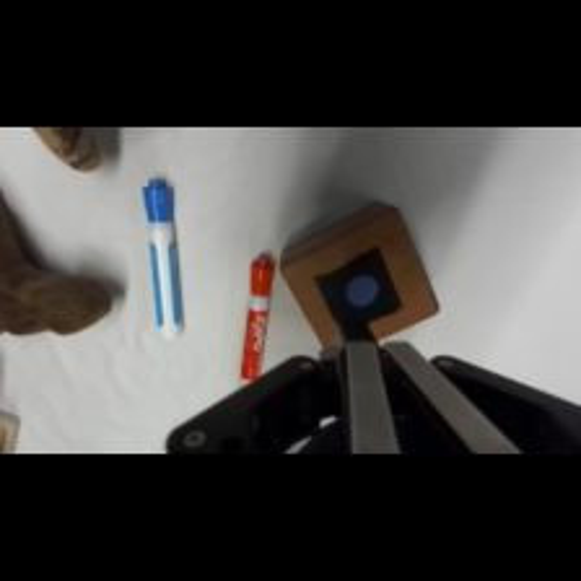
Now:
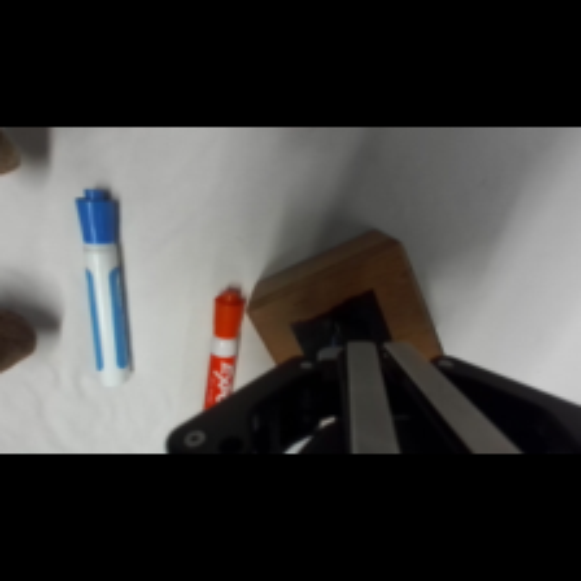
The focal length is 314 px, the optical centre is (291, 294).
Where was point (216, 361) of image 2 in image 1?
[253, 315]
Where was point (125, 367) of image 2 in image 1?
[179, 323]
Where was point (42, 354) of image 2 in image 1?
[111, 316]
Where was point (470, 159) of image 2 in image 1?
[453, 142]
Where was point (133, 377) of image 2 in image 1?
[184, 332]
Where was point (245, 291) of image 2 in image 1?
[274, 256]
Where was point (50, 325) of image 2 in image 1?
[118, 292]
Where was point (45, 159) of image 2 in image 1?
[117, 157]
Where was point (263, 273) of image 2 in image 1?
[288, 242]
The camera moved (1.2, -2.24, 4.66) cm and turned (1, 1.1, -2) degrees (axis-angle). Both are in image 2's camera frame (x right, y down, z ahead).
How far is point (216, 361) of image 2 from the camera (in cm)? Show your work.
Match in image 1: (253, 315)
Lens distortion: small
Without the rotation = (253, 315) rotated by (-1, -1.1, 2) degrees = (246, 319)
Shift in y = 319 − 361 = -42 px
Pixels from centre = 319 − 294 = 25 px
Depth = (focal length × move down − pixels from centre × move ahead) ÷ shift = (314 × (-2.24) − 25 × 4.66) ÷ (-42) = (-703.36 − 116.5) ÷ (-42) = -819.86 ÷ (-42) = 19.5 cm
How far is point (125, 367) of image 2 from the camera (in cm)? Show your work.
Match in image 1: (179, 323)
Lens distortion: small
Without the rotation = (179, 323) rotated by (-1, -1.1, 2) degrees = (171, 325)
Shift in x = 171 − 125 = 46 px
Pixels from centre = 171 − 291 = -120 px
Depth = (focal length × move right − pixels from centre × move ahead) ÷ shift = (314 × 1.2 − (-120) × 4.66) ÷ 46 = (376.8 − (-559.2)) ÷ 46 = 936 ÷ 46 = 20.3 cm
